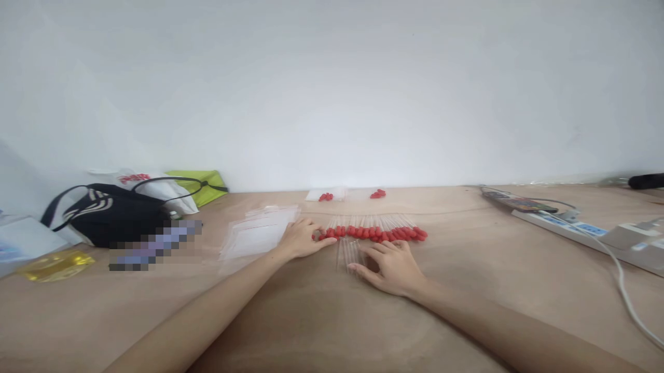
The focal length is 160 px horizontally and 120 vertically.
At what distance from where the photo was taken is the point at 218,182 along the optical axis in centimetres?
65.8

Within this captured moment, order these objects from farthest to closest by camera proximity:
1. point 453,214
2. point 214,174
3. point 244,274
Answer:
1. point 214,174
2. point 453,214
3. point 244,274

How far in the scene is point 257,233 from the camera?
1.360 ft

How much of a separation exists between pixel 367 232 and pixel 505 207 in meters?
0.46

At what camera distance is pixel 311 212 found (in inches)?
20.13

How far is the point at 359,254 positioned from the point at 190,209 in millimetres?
569

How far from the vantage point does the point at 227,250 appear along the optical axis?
364 mm

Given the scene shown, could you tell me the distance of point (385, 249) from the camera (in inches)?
11.44

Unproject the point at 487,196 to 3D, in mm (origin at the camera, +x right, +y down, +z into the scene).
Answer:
(509, 48, 563)

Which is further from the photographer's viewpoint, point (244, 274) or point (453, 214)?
point (453, 214)

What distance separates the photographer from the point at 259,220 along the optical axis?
1.563ft

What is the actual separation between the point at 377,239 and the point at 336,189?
12.62 inches

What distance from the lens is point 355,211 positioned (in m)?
0.50

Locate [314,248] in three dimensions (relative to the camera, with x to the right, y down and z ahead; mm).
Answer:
(-49, 161, 320)

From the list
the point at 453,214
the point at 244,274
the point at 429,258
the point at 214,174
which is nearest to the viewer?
the point at 244,274

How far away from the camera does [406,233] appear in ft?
1.16

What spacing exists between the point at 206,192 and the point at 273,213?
33.2cm

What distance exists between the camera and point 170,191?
502mm

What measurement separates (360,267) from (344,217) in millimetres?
211

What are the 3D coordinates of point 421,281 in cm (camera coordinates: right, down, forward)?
(12.1, 18.6, 24.2)

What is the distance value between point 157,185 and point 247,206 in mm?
265

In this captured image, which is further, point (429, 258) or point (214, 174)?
point (214, 174)
